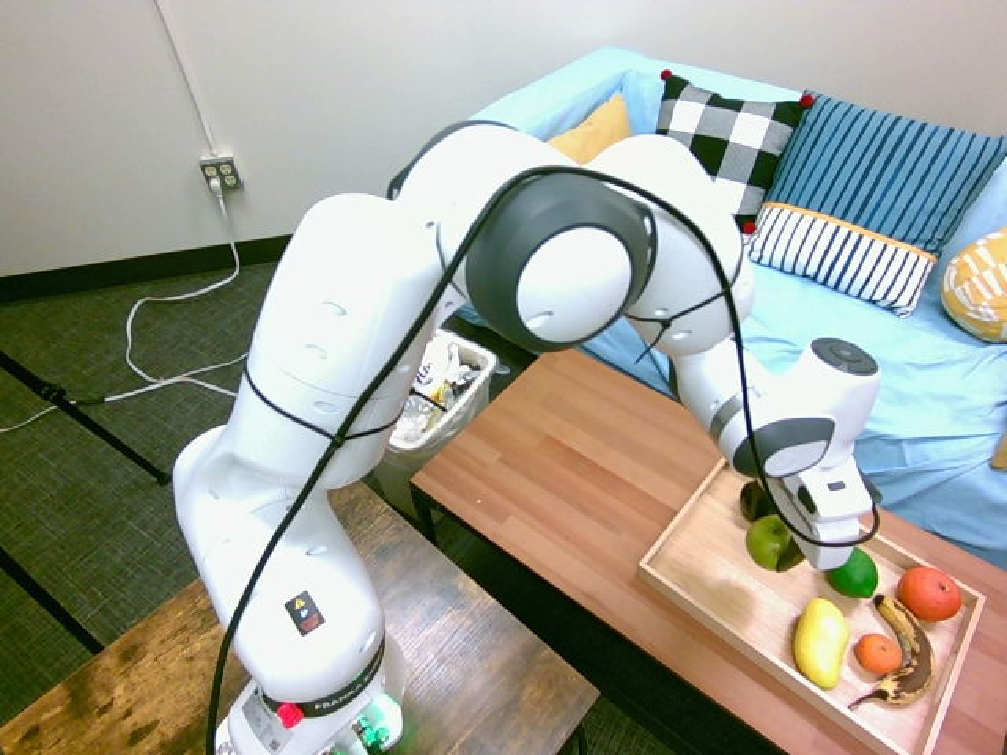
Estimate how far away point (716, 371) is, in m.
0.683
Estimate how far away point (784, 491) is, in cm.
77.6
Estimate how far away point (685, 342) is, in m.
0.493
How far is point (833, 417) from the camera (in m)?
0.633
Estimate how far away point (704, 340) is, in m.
0.491
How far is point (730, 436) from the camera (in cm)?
64.5
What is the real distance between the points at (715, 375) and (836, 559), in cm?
25.7
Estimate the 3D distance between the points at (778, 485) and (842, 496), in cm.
10.9
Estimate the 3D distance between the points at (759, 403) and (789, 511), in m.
0.216
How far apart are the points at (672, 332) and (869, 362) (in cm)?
27.6
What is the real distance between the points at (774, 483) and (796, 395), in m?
0.214
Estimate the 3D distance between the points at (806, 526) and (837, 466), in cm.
8.8
